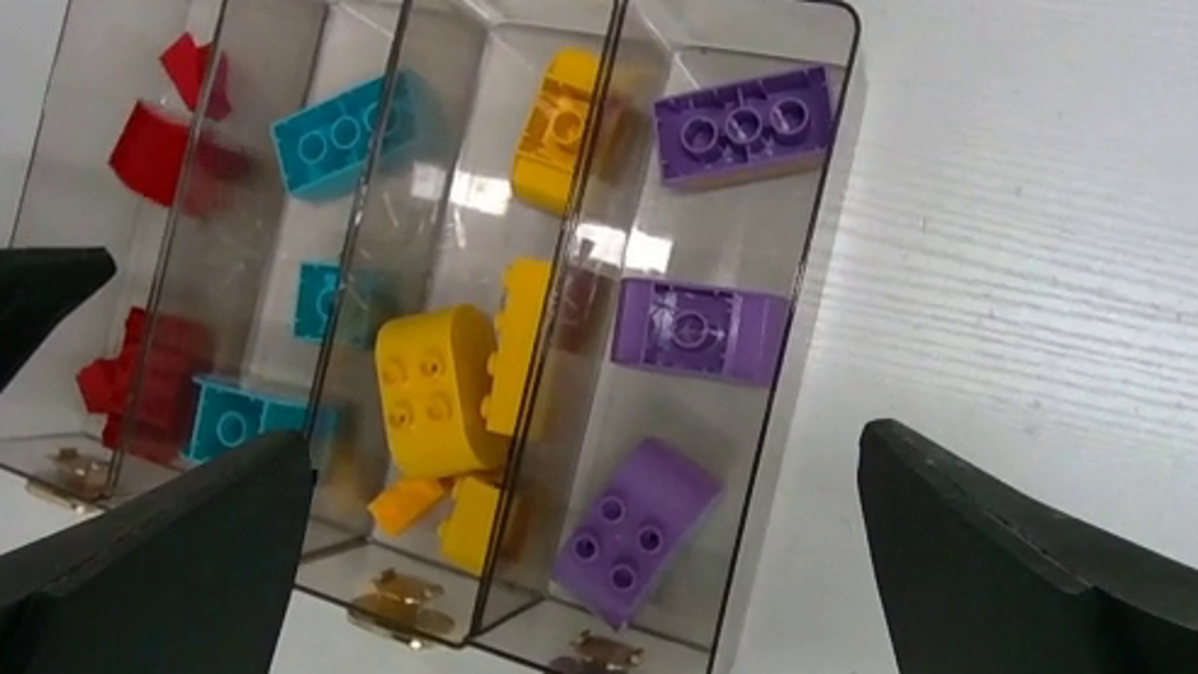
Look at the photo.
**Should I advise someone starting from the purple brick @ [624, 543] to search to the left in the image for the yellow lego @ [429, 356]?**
yes

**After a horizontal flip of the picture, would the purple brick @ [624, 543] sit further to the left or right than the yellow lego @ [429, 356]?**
left

